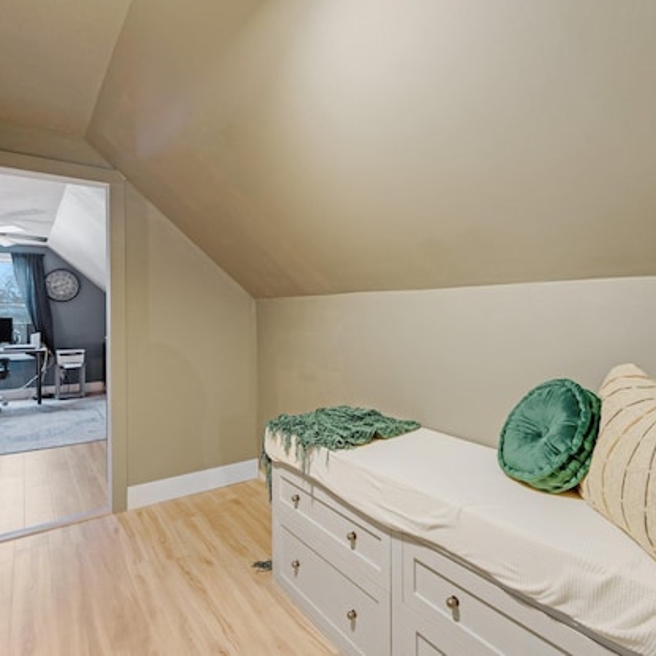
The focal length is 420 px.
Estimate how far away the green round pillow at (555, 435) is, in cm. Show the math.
Edge pixels: (554, 378), (553, 494)
True span ≈ 33.2 cm
Span in pixels = √((554 − 553)² + (494 − 378)²) = 116 px
Distance from the camera = focal length × true span / span in pixels = 420 × 33.2 / 116 = 120.2 cm
